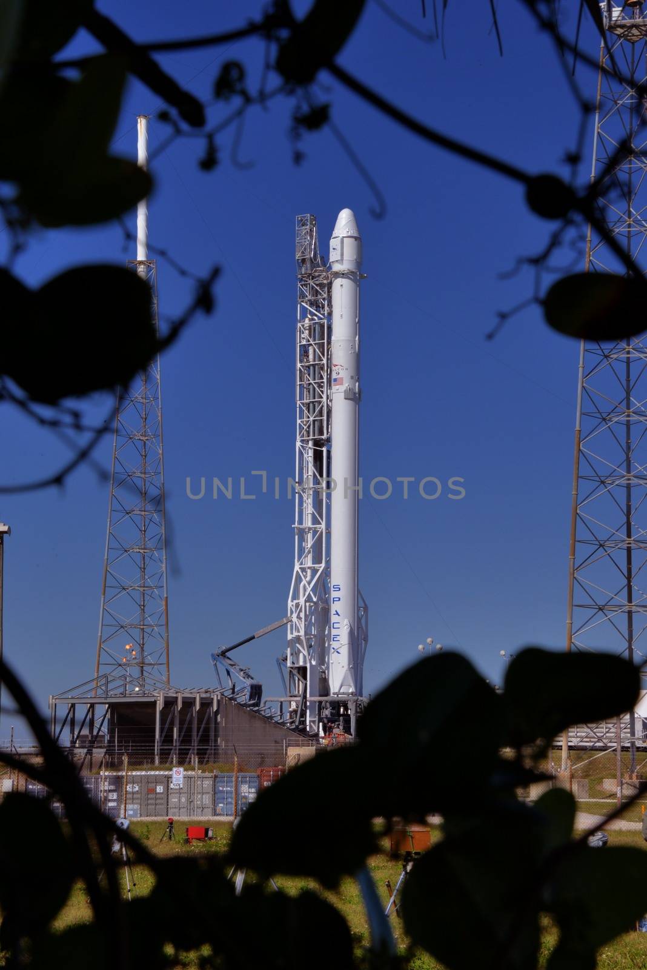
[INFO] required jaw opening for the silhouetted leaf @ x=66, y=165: 8.3 cm.
